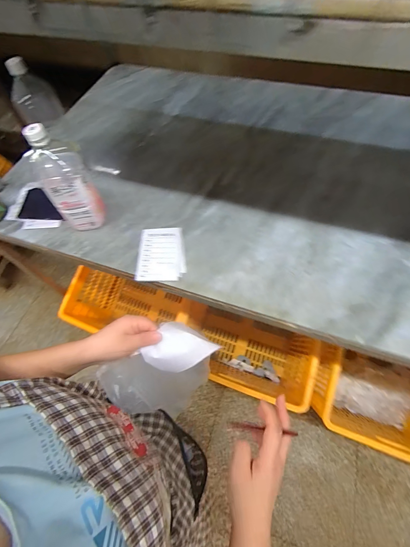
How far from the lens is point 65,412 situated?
25.8 cm

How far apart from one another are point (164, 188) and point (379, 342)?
565mm

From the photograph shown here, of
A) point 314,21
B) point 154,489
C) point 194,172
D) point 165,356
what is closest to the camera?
point 314,21

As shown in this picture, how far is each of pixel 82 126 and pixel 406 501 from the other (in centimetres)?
183.7

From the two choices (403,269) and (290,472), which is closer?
(403,269)

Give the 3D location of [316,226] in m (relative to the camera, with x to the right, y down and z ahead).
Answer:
(0.249, -0.107, 0.587)

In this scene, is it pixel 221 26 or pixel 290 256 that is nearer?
pixel 221 26

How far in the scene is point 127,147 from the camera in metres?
0.744

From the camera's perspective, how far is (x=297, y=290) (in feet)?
1.665

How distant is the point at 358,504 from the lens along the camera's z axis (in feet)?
3.583

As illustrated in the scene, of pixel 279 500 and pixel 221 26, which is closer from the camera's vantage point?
pixel 221 26

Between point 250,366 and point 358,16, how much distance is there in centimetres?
121.5

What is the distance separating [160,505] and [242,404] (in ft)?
3.506

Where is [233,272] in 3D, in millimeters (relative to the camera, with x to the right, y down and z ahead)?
(57, -3, 533)

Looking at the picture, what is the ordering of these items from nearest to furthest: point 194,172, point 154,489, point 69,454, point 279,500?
point 69,454 < point 154,489 < point 194,172 < point 279,500

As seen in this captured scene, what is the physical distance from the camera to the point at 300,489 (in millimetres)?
1107

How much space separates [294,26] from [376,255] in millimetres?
460

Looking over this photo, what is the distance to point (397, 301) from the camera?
1.627ft

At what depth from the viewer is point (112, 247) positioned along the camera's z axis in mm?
576

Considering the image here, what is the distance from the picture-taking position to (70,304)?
103.5cm

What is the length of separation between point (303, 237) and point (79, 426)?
20.20 inches

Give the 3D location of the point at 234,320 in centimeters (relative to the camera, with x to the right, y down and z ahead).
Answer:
(14.7, 23.1, 131.3)

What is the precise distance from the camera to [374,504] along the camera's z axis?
1.096 metres
